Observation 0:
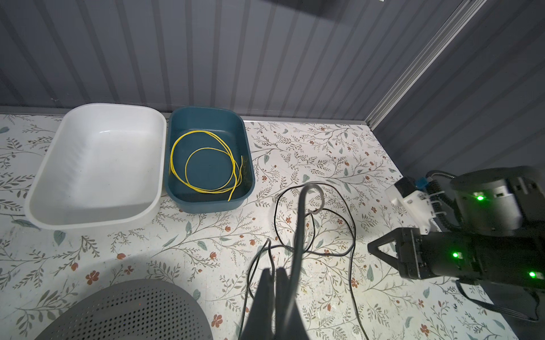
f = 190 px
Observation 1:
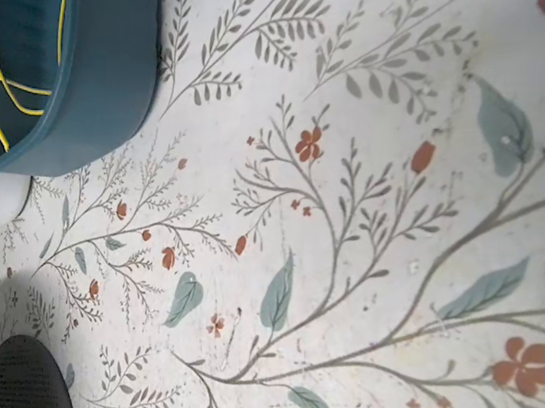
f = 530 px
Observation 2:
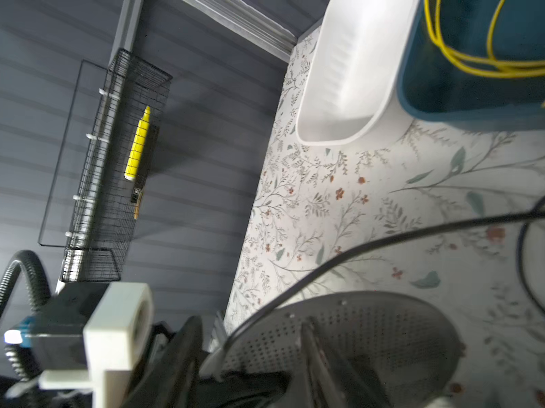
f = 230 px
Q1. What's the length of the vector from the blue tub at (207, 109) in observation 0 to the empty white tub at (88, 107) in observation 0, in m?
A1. Approximately 0.219 metres

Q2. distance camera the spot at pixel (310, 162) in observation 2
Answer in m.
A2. Approximately 0.427 metres

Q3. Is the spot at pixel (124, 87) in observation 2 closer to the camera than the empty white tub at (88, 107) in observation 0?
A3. No

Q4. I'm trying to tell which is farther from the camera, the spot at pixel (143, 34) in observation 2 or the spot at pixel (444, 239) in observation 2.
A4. The spot at pixel (143, 34) in observation 2

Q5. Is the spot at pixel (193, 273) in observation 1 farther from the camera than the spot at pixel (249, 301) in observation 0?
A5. No

